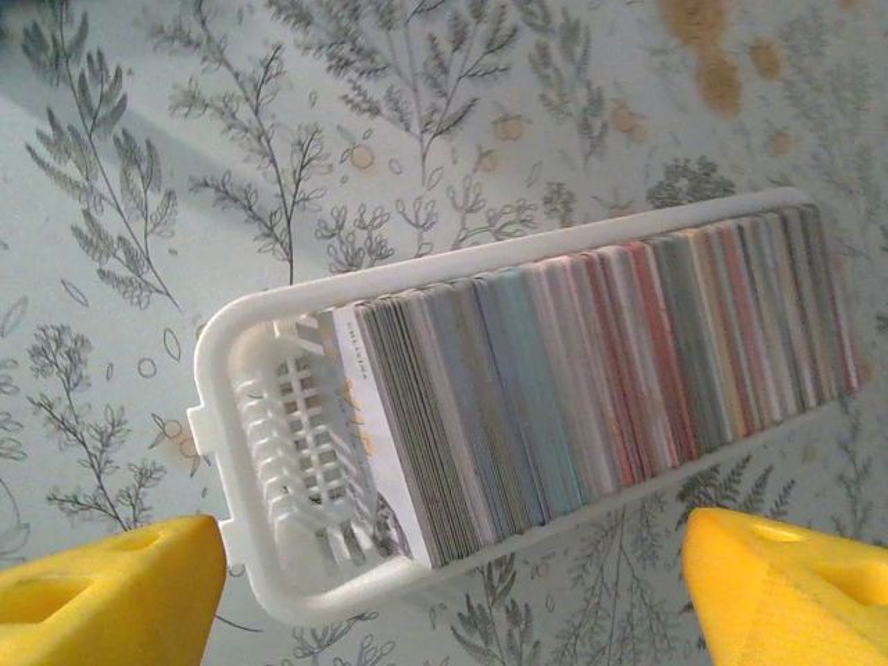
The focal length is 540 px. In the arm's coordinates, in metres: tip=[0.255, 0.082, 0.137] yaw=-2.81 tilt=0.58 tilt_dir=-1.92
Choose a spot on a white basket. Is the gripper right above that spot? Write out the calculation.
White basket: at (300, 493)
Where the gripper would land: (333, 432)
Offset right in the picture ≈ -0.010 m
Offset up in the picture ≈ -0.024 m
Picture right, in the arm's axes = (cos(yaw), sin(yaw)) = (cos(-2.81), sin(-2.81)) = (-0.946, -0.326)
Picture up, in the arm's axes = (-sin(yaw), cos(yaw)) = (0.326, -0.946)
Move = offset right × picture right + offset up × picture up = -0.010 × (-0.946, -0.326) + (-0.024) × (0.326, -0.946) = (0.002, 0.026) m
Goal = tip + move = (0.255, 0.082) + (0.002, 0.026) = (0.257, 0.108) m
Distance to move = √(0.002² + 0.026²) = 0.026 m
Lined up (within 0.02 m)? 0.026 ≥ 0.02, so no
